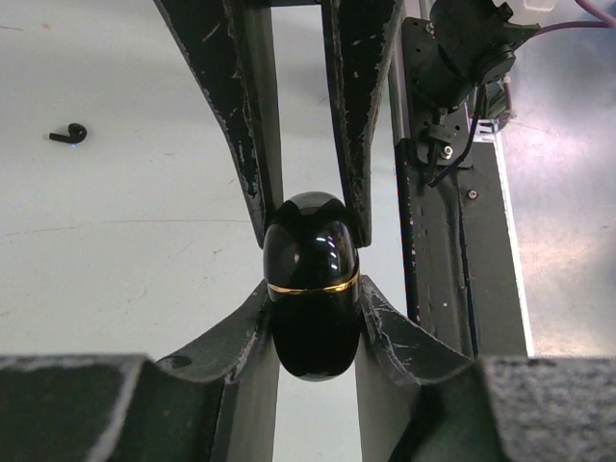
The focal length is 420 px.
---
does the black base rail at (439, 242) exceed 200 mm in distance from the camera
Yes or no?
Yes
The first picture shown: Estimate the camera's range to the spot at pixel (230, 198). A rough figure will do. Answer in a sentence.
From the lens, the spot at pixel (230, 198) is about 400 mm away.
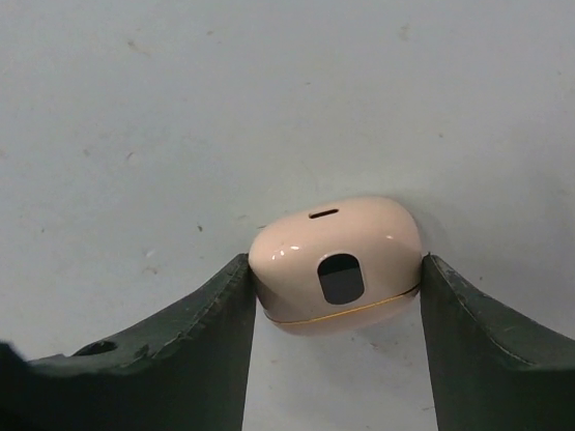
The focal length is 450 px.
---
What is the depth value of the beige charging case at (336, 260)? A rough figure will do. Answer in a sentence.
The beige charging case at (336, 260) is at a depth of 127 mm.
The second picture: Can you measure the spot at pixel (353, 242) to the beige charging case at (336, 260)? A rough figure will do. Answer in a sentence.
In the real scene, the spot at pixel (353, 242) and the beige charging case at (336, 260) are separated by 7 mm, point to point.
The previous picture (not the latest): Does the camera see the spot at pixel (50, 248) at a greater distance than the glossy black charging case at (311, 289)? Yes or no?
Yes
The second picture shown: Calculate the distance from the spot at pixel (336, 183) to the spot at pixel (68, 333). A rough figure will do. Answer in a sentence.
The segment joining the spot at pixel (336, 183) and the spot at pixel (68, 333) has a length of 109 mm.
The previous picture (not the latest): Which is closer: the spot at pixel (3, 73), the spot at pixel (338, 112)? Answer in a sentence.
Looking at the spot at pixel (3, 73) and the spot at pixel (338, 112), what sits nearer the lens is the spot at pixel (338, 112).
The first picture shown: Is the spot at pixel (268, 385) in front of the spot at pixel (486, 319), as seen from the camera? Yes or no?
Yes
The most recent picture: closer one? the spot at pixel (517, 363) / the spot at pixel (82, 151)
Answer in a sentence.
Of the spot at pixel (517, 363) and the spot at pixel (82, 151), the camera is closer to the spot at pixel (517, 363).
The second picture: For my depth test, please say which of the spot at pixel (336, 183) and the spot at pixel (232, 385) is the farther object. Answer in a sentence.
Depth comparison of the spot at pixel (336, 183) and the spot at pixel (232, 385): the farther is the spot at pixel (336, 183).
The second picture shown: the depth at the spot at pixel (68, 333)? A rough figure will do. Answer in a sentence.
The image puts the spot at pixel (68, 333) at a depth of 167 mm.
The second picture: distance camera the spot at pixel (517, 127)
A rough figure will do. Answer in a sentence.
The estimated depth of the spot at pixel (517, 127) from the camera is 134 mm.
